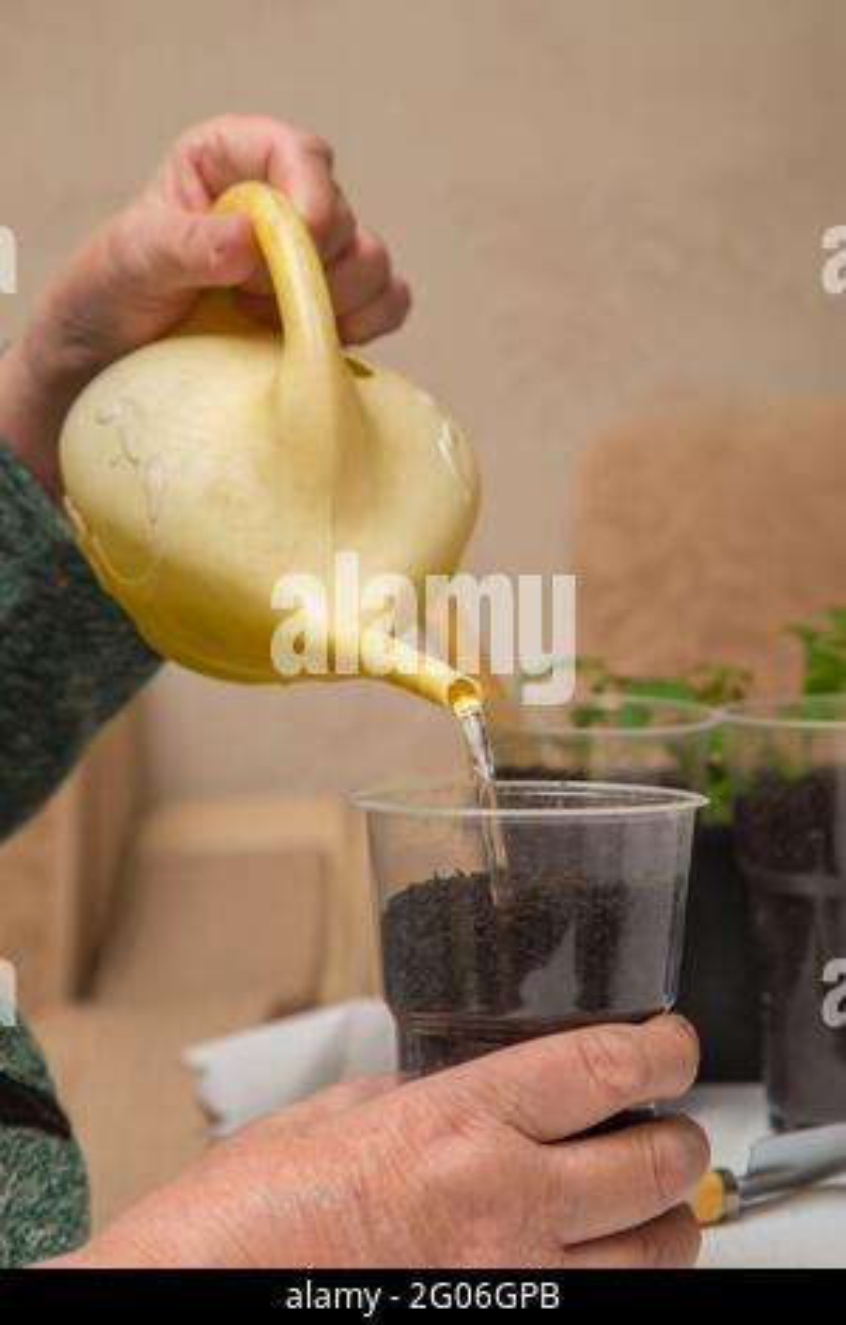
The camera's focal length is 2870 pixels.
Prompt: How far away does the yellow watering can sit from the point where this was shot (inches)? Answer in a sentence.
Response: By my estimate, the yellow watering can is 32.4 inches from the camera.

